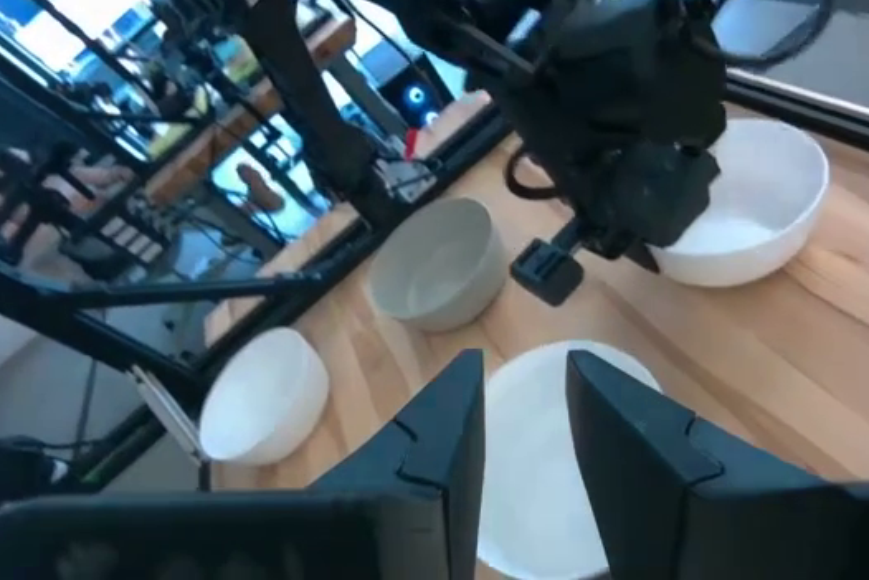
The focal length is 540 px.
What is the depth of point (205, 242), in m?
1.863
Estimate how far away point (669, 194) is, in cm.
31.1
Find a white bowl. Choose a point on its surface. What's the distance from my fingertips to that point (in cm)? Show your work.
Where the fingertips would meet: at (540, 371), depth ≈ 10.9 cm
White bowl: at (750, 195), depth ≈ 45.0 cm
Ahead = object depth - fingertip depth = 45.0 - 10.9 = 34.1 cm
Right of the fingertips ≈ 21.0 cm
Down from the fingertips ≈ -8.9 cm
Total distance = sqrt(ahead^2 + right^2 + down^2) = sqrt(34.1^2 + 21.0^2 + (-8.9)^2) = 41.0 cm
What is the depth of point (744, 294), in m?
0.434
